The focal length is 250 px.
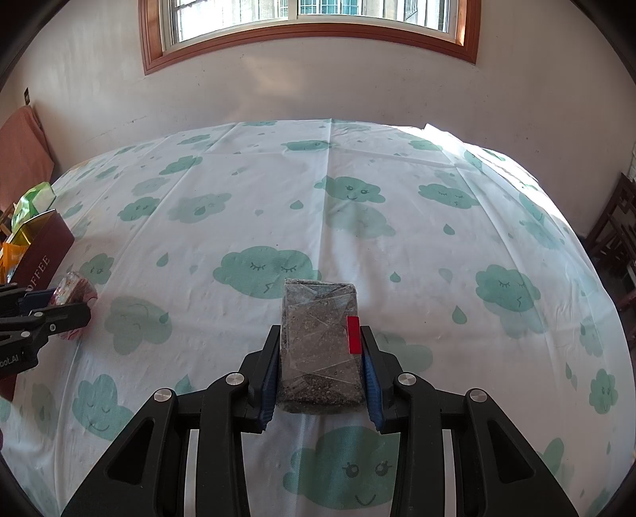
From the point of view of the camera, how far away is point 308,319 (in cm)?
10.6

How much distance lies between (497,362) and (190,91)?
134.9cm

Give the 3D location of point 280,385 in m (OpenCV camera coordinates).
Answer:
(-0.015, 0.046, 0.088)

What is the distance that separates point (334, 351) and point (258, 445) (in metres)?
0.061

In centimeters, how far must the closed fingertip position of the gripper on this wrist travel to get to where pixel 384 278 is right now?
5.8

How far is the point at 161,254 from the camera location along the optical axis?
17.0 cm

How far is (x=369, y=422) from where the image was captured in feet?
0.325

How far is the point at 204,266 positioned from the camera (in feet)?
0.531

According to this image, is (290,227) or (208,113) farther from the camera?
(208,113)

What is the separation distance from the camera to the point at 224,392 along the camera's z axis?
6.7 centimetres

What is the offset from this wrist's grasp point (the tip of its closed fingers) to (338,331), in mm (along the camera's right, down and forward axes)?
(7, -10, -27)

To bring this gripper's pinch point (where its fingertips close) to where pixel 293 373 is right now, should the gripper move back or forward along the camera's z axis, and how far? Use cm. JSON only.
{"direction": "back", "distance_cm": 3.8}

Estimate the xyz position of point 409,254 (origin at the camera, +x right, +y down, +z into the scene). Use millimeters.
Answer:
(66, -11, 169)

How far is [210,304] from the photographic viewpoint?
0.142 m

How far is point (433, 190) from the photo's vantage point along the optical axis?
0.229 meters

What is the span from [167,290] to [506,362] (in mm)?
231

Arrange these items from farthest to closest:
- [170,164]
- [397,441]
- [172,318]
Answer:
[170,164]
[172,318]
[397,441]

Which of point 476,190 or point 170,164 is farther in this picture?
point 170,164

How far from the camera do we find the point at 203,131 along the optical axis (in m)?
0.378

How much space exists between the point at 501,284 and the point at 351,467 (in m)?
0.163

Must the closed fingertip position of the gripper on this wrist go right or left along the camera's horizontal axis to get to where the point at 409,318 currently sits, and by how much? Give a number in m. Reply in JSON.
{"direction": "right", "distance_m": 0.053}

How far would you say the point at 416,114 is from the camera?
828mm

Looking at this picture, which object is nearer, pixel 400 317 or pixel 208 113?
pixel 400 317

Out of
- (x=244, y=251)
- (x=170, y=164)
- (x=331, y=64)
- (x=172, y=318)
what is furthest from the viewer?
(x=331, y=64)

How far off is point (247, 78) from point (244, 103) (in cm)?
12.2

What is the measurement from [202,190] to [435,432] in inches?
10.58

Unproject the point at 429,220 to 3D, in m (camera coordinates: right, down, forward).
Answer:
(0.096, -0.042, 0.195)
